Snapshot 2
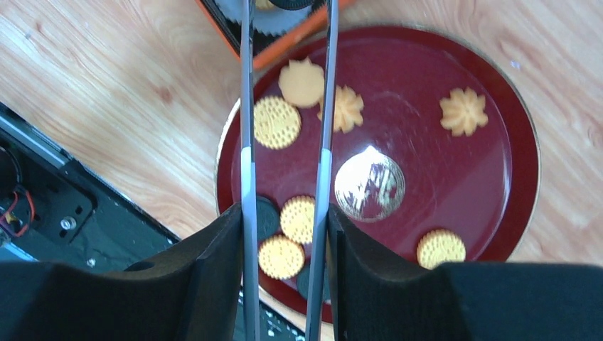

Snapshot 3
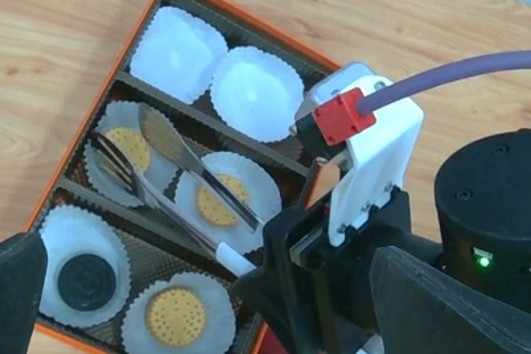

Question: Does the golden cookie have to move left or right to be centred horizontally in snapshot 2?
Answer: left

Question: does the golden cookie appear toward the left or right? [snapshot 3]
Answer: left

